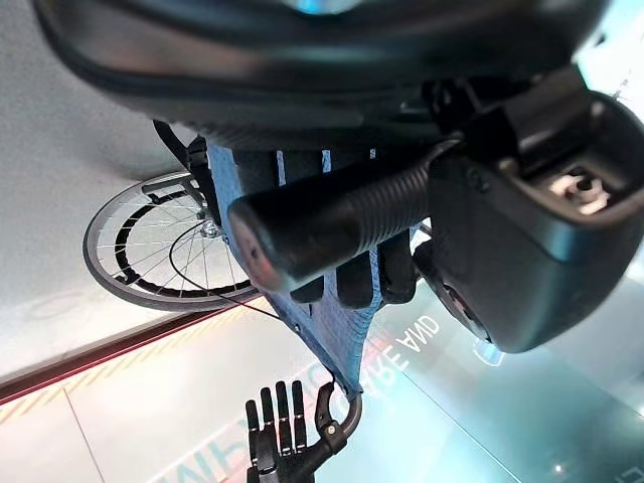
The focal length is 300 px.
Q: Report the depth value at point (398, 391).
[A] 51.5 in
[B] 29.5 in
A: A
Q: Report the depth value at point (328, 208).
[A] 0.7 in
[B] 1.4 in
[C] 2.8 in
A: C
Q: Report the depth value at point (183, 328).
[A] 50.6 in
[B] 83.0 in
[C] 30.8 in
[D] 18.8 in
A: A
